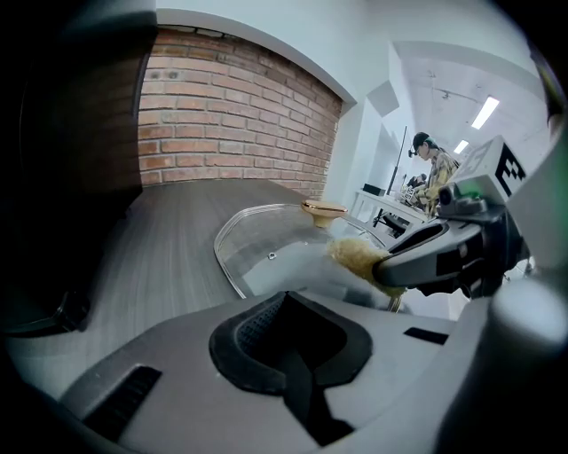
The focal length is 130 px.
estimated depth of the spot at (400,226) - 1.57m.
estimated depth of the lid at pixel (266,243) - 0.20m.
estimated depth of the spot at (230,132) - 0.50m.
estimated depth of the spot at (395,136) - 1.40m.
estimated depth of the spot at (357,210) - 1.13m.
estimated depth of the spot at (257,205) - 0.34m.
